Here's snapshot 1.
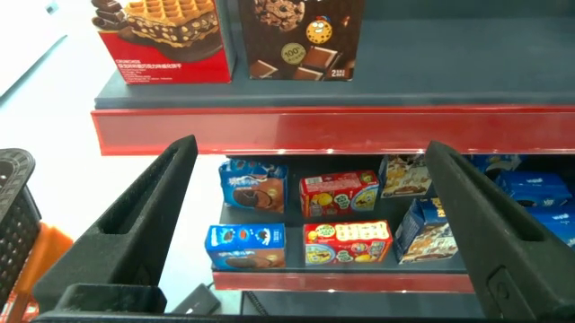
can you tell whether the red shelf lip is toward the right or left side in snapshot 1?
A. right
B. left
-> A
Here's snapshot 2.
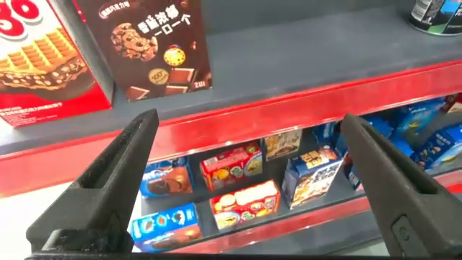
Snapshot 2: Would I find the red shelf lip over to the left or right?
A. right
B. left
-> B
